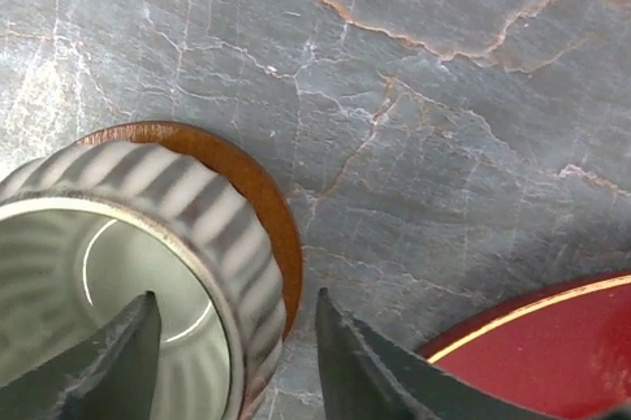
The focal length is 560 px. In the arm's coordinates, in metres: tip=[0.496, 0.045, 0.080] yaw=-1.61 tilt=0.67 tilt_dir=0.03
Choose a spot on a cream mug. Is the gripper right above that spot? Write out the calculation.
Cream mug: at (133, 200)
Spot straight below the gripper: (236, 305)
Offset right in the image ~ -0.021 m
Offset up in the image ~ 0.030 m
Image right, in the arm's axes = (cos(yaw), sin(yaw)) = (cos(-1.61), sin(-1.61)) = (-0.039, -0.999)
Image up, in the arm's axes = (-sin(yaw), cos(yaw)) = (0.999, -0.039)
Move = offset right * image right + offset up * image up = -0.021 * (-0.039, -0.999) + 0.030 * (0.999, -0.039) = (0.031, 0.020) m
New position = tip + move = (0.496, 0.045) + (0.031, 0.020) = (0.527, 0.065) m
Distance to move = sqrt(0.031**2 + 0.020**2) = 0.037 m
Lined up (within 0.02 m)? 0.037 >= 0.02, so no
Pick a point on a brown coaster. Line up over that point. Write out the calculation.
Brown coaster: at (228, 159)
Spot straight below the gripper: (236, 305)
Offset right in the image ~ -0.006 m
Offset up in the image ~ 0.035 m
Image right, in the arm's axes = (cos(yaw), sin(yaw)) = (cos(-1.61), sin(-1.61)) = (-0.039, -0.999)
Image up, in the arm's axes = (-sin(yaw), cos(yaw)) = (0.999, -0.039)
Move = offset right * image right + offset up * image up = -0.006 * (-0.039, -0.999) + 0.035 * (0.999, -0.039) = (0.035, 0.005) m
New position = tip + move = (0.496, 0.045) + (0.035, 0.005) = (0.531, 0.050) m
Distance to move = sqrt(0.035**2 + 0.005**2) = 0.035 m
Lined up to begin with (within 0.02 m)? 0.035 >= 0.02, so no
